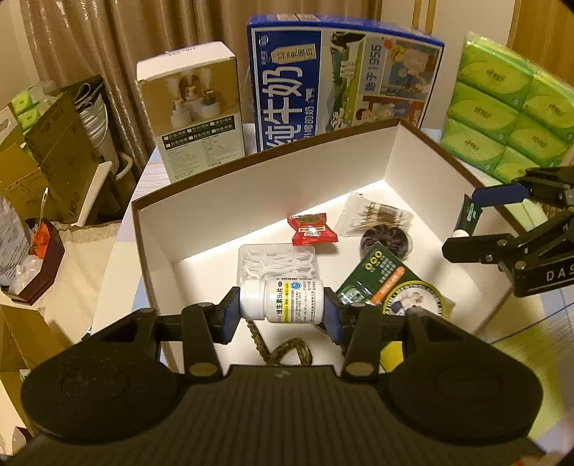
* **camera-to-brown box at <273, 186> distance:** 298 mm
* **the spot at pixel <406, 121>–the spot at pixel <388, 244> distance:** 163 mm
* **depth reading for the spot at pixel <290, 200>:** 329 mm
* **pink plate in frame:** no
